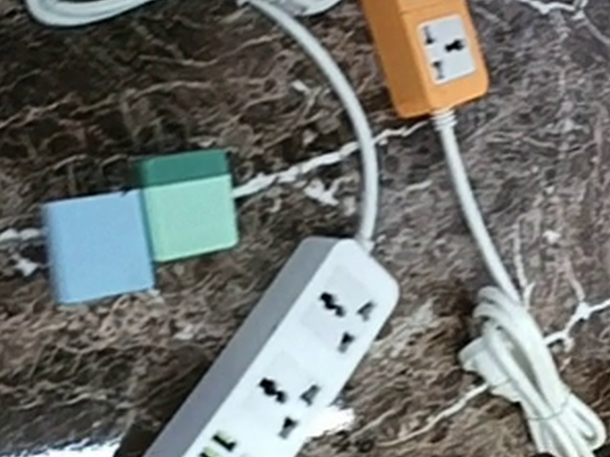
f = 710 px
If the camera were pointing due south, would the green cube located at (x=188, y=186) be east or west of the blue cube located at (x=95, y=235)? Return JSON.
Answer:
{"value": "west"}
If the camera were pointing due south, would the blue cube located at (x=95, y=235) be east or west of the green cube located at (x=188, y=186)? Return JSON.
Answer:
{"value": "east"}
